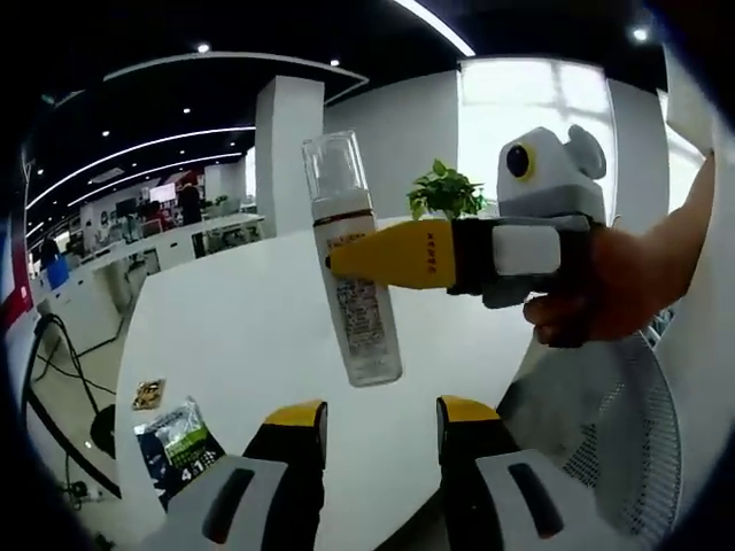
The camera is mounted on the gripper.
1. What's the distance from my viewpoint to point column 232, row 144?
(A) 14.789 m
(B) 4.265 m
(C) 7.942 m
B
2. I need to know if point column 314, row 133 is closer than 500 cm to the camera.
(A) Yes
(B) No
A
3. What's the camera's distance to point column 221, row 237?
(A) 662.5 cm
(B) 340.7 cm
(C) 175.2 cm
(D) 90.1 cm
B
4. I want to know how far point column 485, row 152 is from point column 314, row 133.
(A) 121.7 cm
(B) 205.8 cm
B
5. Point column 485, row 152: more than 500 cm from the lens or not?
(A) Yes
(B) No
B
